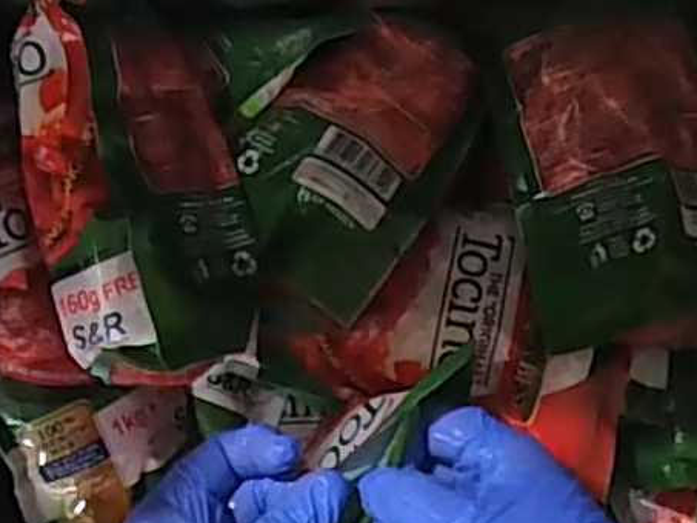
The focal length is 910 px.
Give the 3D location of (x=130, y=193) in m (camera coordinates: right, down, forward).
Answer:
(-0.107, -0.034, 0.451)

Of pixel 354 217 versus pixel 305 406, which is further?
pixel 305 406

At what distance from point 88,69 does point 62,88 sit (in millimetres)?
16

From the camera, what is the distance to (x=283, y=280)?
1.608 ft

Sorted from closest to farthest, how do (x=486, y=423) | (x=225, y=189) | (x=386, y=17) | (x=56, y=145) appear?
(x=486, y=423)
(x=56, y=145)
(x=225, y=189)
(x=386, y=17)

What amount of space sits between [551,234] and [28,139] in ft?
0.914

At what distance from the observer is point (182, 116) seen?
0.488 meters

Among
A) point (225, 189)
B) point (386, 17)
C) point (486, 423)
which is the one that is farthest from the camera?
point (386, 17)

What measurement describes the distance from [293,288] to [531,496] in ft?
0.691

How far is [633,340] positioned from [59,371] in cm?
30.8

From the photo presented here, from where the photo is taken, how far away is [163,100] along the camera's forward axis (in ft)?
1.583

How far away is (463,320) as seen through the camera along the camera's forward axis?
0.494 m

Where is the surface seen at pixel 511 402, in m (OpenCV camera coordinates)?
(0.087, 0.075, 0.488)

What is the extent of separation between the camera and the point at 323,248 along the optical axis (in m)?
0.490

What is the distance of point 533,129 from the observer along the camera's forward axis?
521mm

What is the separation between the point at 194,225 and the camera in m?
0.471

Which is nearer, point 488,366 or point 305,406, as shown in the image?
point 488,366

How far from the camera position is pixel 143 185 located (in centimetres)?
45.6

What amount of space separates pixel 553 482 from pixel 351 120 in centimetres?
24.9

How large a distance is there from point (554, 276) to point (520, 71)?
0.412 ft

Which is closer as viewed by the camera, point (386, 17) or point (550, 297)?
point (550, 297)

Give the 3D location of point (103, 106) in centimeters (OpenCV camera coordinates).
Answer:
(-12.1, -7.6, 45.3)

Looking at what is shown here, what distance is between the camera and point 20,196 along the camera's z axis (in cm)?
47.7
